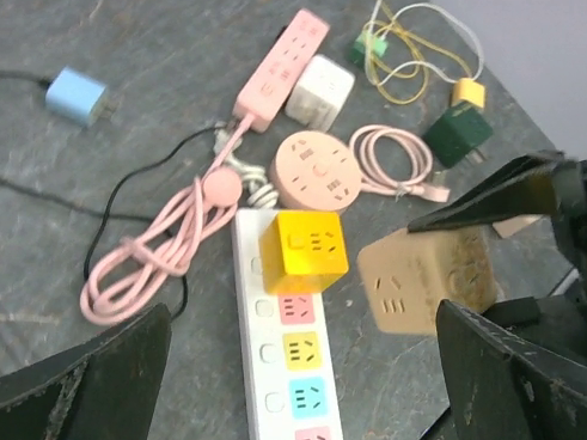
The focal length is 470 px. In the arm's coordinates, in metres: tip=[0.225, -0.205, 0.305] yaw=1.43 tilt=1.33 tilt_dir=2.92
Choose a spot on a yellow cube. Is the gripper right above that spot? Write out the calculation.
Yellow cube: at (303, 245)
Spot straight below the gripper: (194, 414)
Error right in the image: about 0.067 m
Error up in the image: about 0.131 m
Image right, in the arm's axes = (cos(yaw), sin(yaw)) = (cos(1.43), sin(1.43)) = (0.140, 0.990)
Image up, in the arm's axes = (-sin(yaw), cos(yaw)) = (-0.990, 0.140)
Move = error right * image right + error up * image up = 0.067 * (0.140, 0.990) + 0.131 * (-0.990, 0.140) = (-0.120, 0.085) m
Goal = tip + move = (0.225, -0.205) + (-0.120, 0.085) = (0.105, -0.120) m
Length of the move = sqrt((-0.120)^2 + 0.085^2) = 0.147 m
Lined up (within 0.02 m)? 0.147 >= 0.02, so no
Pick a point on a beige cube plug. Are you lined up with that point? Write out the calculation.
Beige cube plug: at (411, 272)
Spot straight below the gripper: (194, 414)
Error right in the image: about 0.086 m
Error up in the image: about 0.056 m
Image right, in the arm's axes = (cos(yaw), sin(yaw)) = (cos(1.43), sin(1.43)) = (0.140, 0.990)
Image up, in the arm's axes = (-sin(yaw), cos(yaw)) = (-0.990, 0.140)
Move = error right * image right + error up * image up = 0.086 * (0.140, 0.990) + 0.056 * (-0.990, 0.140) = (-0.043, 0.093) m
Goal = tip + move = (0.225, -0.205) + (-0.043, 0.093) = (0.182, -0.112) m
Length of the move = sqrt((-0.043)^2 + 0.093^2) = 0.102 m
Lined up (within 0.02 m)? 0.102 >= 0.02, so no
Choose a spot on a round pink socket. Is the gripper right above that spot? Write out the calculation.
Round pink socket: at (222, 185)
Spot straight below the gripper: (194, 414)
Error right in the image: about 0.001 m
Error up in the image: about 0.202 m
Image right, in the arm's axes = (cos(yaw), sin(yaw)) = (cos(1.43), sin(1.43)) = (0.140, 0.990)
Image up, in the arm's axes = (-sin(yaw), cos(yaw)) = (-0.990, 0.140)
Move = error right * image right + error up * image up = 0.001 * (0.140, 0.990) + 0.202 * (-0.990, 0.140) = (-0.200, 0.029) m
Goal = tip + move = (0.225, -0.205) + (-0.200, 0.029) = (0.025, -0.176) m
Length of the move = sqrt((-0.200)^2 + 0.029^2) = 0.202 m
Lined up (within 0.02 m)? 0.202 >= 0.02, so no
